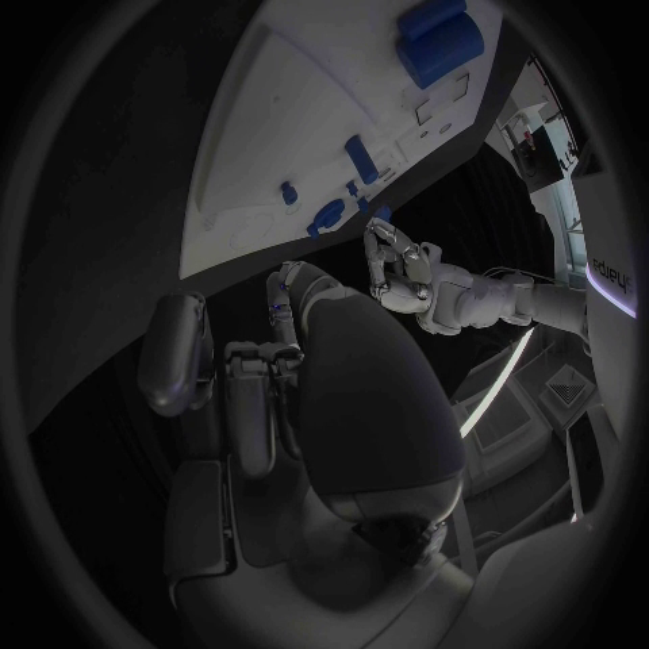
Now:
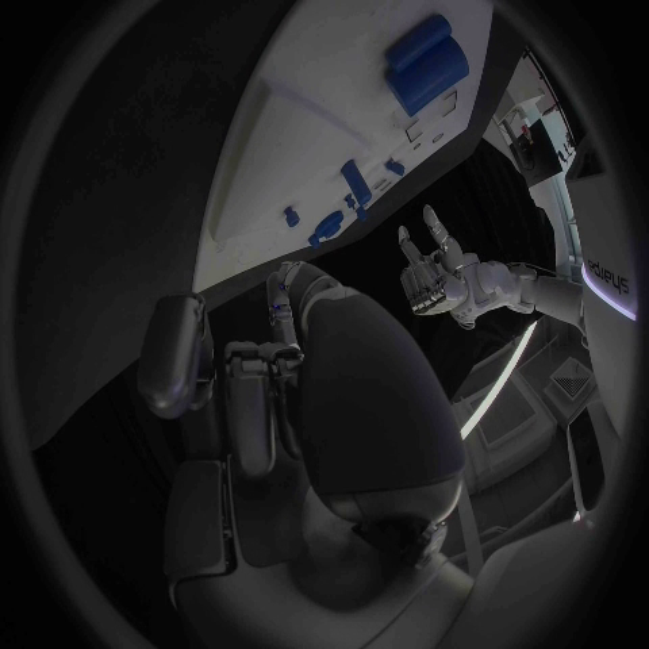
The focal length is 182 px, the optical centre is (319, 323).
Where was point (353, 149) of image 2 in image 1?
[359, 122]
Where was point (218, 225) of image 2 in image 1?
[204, 191]
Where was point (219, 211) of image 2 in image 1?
[206, 175]
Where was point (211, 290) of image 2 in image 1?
[201, 275]
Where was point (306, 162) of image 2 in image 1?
[307, 128]
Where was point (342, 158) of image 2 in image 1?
[347, 131]
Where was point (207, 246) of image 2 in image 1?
[194, 221]
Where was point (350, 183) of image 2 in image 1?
[355, 161]
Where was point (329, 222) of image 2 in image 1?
[329, 210]
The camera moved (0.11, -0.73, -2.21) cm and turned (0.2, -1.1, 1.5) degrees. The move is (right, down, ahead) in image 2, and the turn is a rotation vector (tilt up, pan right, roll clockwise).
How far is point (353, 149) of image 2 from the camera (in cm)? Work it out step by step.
In image 1: (359, 122)
Lens distortion: too large to triangulate
Estimated depth ≈ 13.9 cm
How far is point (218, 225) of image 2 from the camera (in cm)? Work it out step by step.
In image 1: (204, 191)
Lens distortion: too large to triangulate
Estimated depth ≈ 11.7 cm
